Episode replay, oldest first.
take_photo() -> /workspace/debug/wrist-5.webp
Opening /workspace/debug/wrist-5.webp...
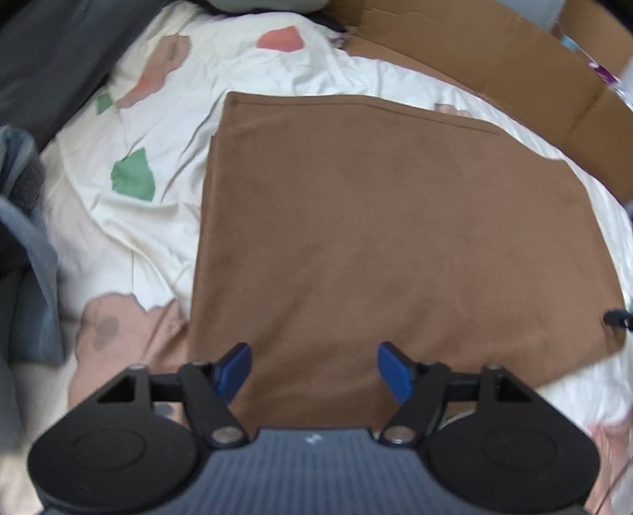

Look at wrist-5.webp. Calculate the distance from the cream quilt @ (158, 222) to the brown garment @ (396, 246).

20.1 centimeters.

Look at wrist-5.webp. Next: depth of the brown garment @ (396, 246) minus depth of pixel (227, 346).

4.3 centimeters.

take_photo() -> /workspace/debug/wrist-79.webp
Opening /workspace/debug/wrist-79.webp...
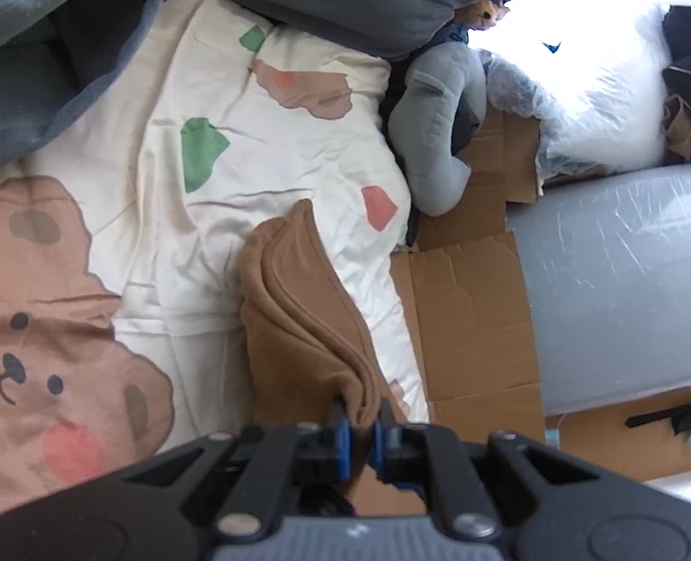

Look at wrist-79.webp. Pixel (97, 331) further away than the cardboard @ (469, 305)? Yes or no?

No.

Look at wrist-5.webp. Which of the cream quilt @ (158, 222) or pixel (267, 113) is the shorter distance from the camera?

The cream quilt @ (158, 222).

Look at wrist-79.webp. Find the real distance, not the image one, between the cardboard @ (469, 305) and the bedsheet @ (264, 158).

50.7 centimeters.

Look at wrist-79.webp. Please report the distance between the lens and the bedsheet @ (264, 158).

36.9 centimeters.

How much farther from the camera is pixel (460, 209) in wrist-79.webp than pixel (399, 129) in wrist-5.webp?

46.5 centimeters.

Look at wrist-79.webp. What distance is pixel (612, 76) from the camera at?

55.1 centimeters.

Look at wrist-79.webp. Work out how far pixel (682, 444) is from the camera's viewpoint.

67.7 centimeters.

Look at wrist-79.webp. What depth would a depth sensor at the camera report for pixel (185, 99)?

28.4 centimeters.

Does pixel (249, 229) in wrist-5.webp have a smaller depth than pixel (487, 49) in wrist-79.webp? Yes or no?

Yes.

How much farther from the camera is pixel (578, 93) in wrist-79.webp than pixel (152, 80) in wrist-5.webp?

29.7 centimeters.

